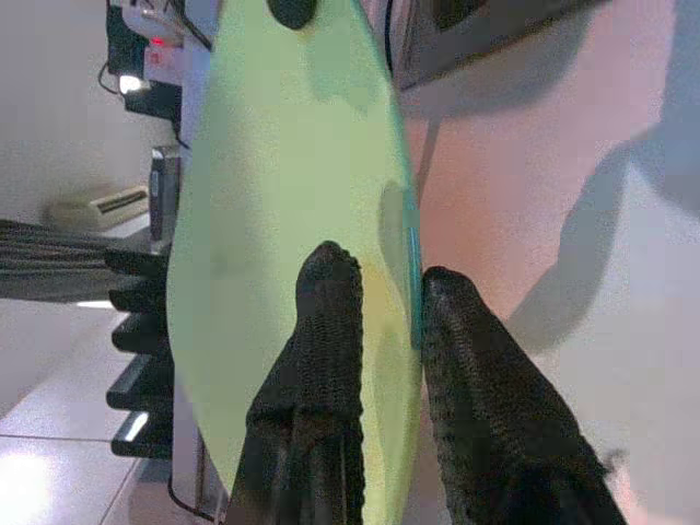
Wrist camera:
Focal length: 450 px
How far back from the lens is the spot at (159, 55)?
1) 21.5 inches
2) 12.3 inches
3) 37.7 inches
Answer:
1
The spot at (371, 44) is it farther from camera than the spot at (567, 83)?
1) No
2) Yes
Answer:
1
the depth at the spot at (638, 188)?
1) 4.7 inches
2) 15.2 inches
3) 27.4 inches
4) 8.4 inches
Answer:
1
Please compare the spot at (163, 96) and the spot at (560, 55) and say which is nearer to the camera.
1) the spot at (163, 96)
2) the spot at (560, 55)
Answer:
2
